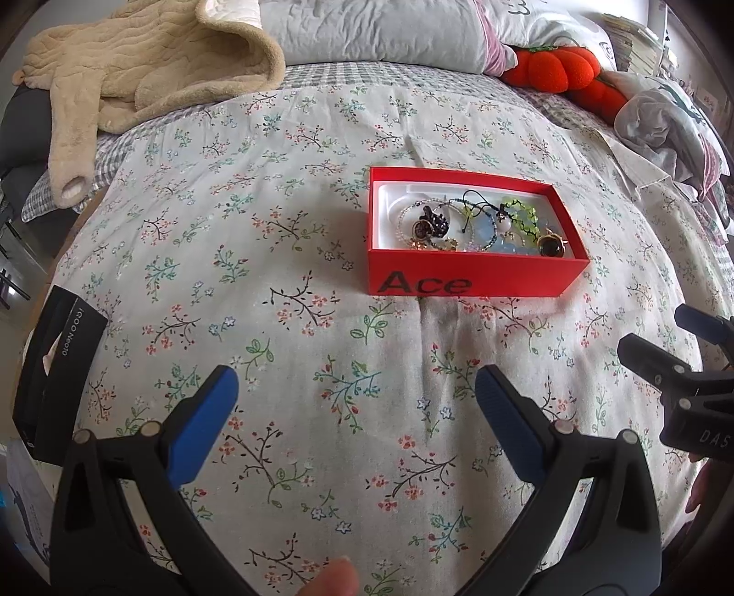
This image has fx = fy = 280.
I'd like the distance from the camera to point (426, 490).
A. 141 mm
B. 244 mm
A.

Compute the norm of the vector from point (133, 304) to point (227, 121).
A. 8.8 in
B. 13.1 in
B.

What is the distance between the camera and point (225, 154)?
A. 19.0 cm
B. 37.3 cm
B.

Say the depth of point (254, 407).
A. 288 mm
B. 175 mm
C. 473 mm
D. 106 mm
B.

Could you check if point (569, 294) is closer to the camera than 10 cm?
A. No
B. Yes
A.

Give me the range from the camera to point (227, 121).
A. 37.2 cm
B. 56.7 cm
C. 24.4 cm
A.

